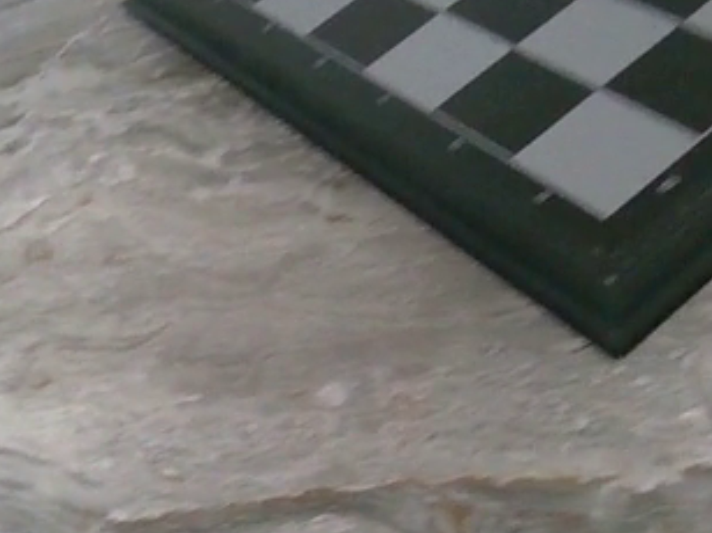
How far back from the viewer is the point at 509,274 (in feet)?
1.017

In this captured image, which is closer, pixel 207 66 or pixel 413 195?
pixel 413 195

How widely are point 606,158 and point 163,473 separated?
17.8 centimetres

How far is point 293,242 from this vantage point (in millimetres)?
360

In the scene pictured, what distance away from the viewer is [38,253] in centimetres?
39.6

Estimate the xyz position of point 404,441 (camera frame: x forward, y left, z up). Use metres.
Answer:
(0.290, -0.015, -0.056)

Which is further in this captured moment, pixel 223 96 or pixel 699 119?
pixel 223 96

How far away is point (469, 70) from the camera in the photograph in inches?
13.17

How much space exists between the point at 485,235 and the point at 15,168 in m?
0.251

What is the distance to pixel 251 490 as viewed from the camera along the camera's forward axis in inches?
11.50

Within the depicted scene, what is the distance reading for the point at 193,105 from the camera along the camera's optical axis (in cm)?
43.6

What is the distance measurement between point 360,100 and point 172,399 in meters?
0.130

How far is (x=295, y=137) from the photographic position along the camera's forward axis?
400 mm

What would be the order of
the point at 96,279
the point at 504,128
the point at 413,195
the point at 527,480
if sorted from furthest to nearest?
the point at 96,279 > the point at 413,195 > the point at 504,128 > the point at 527,480

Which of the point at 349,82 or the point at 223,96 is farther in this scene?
the point at 223,96

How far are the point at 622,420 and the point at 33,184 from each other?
0.293 m

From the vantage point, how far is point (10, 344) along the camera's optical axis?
0.365 metres

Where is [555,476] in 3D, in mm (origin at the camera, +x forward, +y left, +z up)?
(270, -59, -62)

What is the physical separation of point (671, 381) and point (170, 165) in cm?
23.7

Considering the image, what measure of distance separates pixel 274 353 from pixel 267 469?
4.7 cm

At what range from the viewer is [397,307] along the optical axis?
326 millimetres

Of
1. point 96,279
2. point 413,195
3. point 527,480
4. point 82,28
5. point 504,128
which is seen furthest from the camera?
point 82,28

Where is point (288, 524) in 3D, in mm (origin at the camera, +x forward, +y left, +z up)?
(281, 21, -81)
